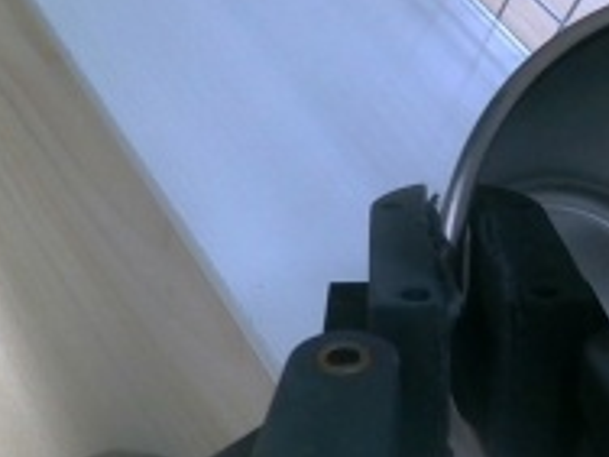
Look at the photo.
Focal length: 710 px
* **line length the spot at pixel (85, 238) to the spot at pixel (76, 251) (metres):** 0.005
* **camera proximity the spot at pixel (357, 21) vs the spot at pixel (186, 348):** spot at pixel (186, 348)
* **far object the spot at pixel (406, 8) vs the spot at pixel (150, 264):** spot at pixel (406, 8)
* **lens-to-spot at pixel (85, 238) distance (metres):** 0.211
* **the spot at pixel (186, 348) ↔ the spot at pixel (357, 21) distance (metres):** 0.136
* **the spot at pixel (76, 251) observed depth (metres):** 0.208
